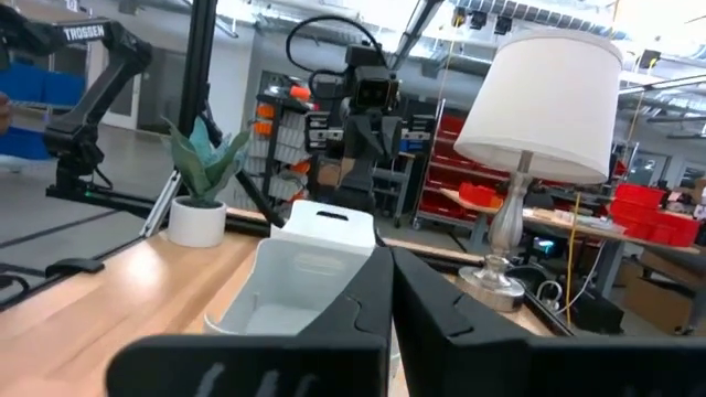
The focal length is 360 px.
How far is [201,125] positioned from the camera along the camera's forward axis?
68.8 centimetres

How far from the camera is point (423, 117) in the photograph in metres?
0.499

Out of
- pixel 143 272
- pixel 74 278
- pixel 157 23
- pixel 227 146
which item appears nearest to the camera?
pixel 74 278

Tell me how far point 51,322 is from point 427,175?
361.4 centimetres

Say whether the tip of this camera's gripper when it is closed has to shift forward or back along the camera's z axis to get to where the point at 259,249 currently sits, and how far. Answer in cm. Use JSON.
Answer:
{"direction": "forward", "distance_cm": 26.8}

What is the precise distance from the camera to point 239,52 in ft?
14.988

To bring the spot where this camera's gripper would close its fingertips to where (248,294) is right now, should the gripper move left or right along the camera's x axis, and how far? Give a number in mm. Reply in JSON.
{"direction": "left", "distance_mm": 116}

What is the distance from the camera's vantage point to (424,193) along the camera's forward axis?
382.2 centimetres

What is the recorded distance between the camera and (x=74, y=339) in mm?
353

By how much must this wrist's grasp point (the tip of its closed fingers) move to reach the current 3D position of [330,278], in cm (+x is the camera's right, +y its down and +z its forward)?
(-3.9, 7.1, 30.1)

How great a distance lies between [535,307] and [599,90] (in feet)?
1.242

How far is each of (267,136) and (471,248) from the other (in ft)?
6.021

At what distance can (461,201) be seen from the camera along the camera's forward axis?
2.507 m

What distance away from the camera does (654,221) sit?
2.314m

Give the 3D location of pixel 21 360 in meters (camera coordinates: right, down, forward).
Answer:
(-0.297, 0.142, 0.316)

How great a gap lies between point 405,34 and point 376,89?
14.270ft

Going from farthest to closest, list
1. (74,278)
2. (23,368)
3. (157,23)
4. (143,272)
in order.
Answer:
(157,23) → (143,272) → (74,278) → (23,368)

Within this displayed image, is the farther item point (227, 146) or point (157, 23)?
point (157, 23)

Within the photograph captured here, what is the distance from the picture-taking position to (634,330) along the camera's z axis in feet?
8.606

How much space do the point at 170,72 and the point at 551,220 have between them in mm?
4734

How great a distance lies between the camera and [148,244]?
1.999 ft

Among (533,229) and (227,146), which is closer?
(227,146)

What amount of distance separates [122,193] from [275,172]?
1.895 m

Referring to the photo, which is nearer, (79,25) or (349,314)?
(349,314)

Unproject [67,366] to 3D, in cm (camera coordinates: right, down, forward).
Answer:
(-25.8, 14.9, 31.8)

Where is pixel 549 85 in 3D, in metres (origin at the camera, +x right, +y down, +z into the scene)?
(0.297, -0.176, 0.544)

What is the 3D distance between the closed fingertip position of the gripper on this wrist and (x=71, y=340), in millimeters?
398
